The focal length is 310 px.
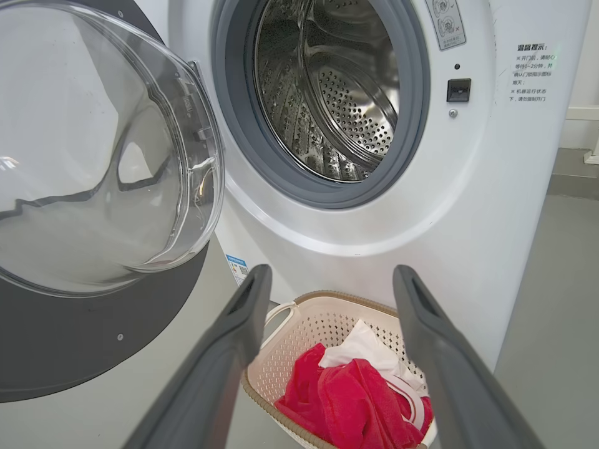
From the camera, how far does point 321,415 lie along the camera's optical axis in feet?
1.313

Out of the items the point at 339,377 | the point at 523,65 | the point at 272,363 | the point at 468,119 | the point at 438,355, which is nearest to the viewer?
the point at 438,355

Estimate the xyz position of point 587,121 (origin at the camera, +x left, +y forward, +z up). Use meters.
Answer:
(-0.948, 0.945, 0.346)

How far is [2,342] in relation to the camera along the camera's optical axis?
259 millimetres

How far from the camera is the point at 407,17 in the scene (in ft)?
1.004

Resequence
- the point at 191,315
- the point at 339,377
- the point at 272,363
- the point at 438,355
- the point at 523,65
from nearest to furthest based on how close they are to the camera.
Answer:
the point at 438,355, the point at 523,65, the point at 339,377, the point at 272,363, the point at 191,315

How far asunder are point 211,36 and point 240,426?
0.622 meters

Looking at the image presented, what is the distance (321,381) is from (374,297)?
0.549ft

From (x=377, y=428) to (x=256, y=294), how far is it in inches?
14.84

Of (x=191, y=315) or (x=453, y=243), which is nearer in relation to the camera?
(x=453, y=243)

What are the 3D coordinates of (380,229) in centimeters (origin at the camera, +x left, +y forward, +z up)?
(-11.9, 44.8, -0.8)

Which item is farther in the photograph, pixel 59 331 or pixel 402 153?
pixel 402 153

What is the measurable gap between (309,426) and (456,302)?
0.268 metres

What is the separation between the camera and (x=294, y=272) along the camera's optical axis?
60.4cm

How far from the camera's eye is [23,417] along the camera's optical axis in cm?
62.0

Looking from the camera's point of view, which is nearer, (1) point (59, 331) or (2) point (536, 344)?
(1) point (59, 331)

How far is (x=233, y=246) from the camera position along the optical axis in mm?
690

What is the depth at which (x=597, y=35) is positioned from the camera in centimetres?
84.9

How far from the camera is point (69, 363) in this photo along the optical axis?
0.306 meters

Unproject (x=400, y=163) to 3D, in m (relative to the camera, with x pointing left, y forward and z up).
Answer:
(-0.126, 0.380, 0.076)

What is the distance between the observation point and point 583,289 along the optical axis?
1.988 ft

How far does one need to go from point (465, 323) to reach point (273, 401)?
1.106 ft

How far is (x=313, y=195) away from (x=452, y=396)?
1.479 feet
